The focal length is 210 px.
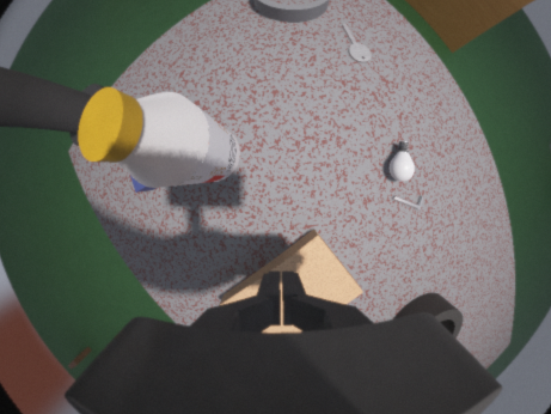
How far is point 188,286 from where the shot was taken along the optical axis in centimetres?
22.6

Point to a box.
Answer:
(312, 272)

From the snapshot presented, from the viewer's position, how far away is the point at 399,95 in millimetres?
183

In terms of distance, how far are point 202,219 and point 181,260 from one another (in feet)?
0.194

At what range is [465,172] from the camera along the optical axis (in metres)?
0.191

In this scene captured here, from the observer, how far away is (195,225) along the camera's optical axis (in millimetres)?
214

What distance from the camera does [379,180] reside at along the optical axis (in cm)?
19.9

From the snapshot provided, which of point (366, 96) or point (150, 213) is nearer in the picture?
point (366, 96)

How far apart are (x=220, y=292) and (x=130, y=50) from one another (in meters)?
1.319

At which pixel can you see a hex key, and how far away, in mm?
(409, 202), 196 mm

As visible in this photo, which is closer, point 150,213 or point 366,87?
point 366,87

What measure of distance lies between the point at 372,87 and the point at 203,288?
298mm

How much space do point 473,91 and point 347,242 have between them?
1361mm

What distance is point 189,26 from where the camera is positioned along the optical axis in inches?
7.04

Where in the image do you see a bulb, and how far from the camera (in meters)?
[402,163], 0.171 meters

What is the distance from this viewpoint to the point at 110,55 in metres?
0.736

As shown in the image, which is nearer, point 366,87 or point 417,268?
point 366,87

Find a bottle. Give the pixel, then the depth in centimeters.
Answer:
(160, 139), 8.1 centimeters

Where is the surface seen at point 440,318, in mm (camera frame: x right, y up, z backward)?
(197, -138, -171)

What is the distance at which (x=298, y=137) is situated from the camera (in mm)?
196

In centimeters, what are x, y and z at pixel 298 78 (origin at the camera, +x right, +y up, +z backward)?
(2.3, 13.3, -18.7)
